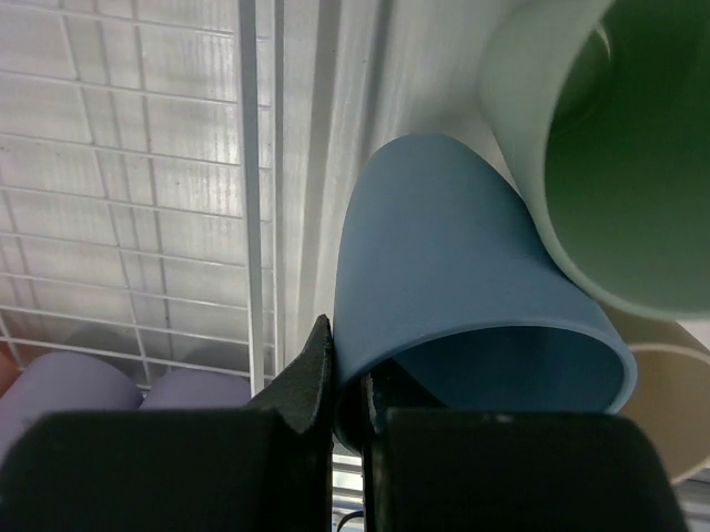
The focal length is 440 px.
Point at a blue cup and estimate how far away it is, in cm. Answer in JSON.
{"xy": [449, 285], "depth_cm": 10.1}
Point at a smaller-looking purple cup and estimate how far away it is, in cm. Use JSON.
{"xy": [183, 388], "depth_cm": 25.2}
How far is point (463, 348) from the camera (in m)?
0.157
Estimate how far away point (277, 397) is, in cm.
8.3
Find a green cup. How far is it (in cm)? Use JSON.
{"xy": [595, 85], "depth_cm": 18.8}
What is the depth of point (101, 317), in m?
0.277
